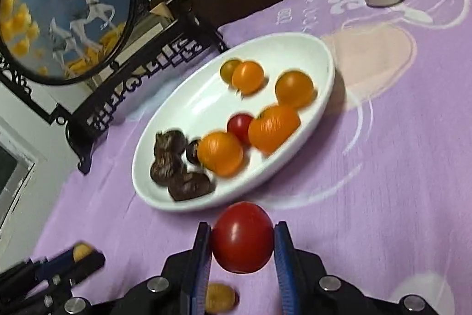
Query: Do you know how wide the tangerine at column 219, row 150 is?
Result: 4.2 cm
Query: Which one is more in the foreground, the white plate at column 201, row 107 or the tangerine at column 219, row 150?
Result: the tangerine
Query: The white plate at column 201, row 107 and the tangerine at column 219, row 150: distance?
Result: 15.8 cm
